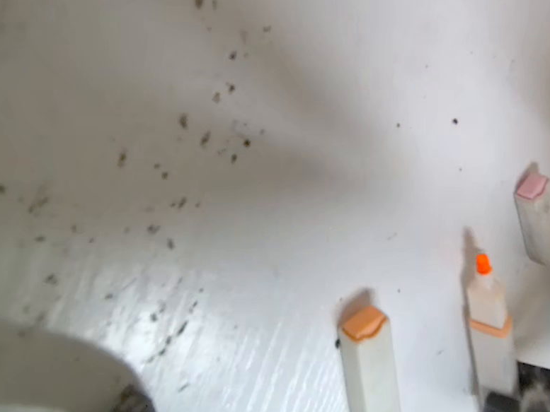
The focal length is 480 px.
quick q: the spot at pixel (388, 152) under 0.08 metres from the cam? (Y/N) N.
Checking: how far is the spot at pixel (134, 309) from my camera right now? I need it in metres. 0.101
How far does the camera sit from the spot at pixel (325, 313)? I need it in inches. 5.1
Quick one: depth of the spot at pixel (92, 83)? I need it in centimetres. 8.2
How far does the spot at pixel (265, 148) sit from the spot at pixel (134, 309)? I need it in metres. 0.039
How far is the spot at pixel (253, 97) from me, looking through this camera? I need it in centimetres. 9.8
